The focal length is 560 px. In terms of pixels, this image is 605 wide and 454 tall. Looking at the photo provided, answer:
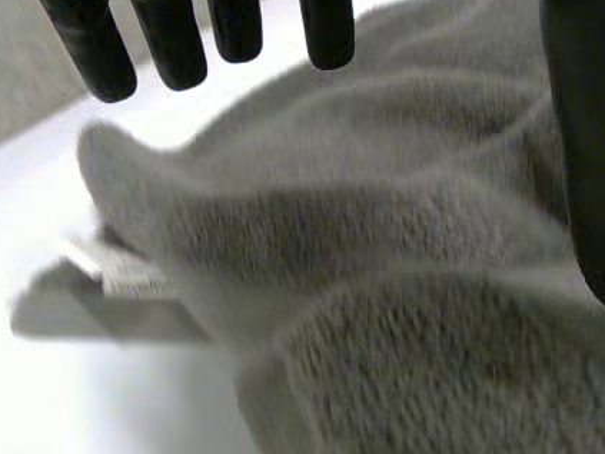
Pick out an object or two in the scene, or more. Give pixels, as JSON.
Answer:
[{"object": "towel", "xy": [448, 331]}, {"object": "white label", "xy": [119, 274]}]

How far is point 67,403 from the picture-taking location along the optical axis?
28.2cm

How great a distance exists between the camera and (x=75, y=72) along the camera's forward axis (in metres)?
0.639

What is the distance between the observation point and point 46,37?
0.611m

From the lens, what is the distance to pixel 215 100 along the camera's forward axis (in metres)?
0.529

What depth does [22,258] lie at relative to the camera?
15.25 inches

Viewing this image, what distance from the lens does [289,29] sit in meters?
0.617
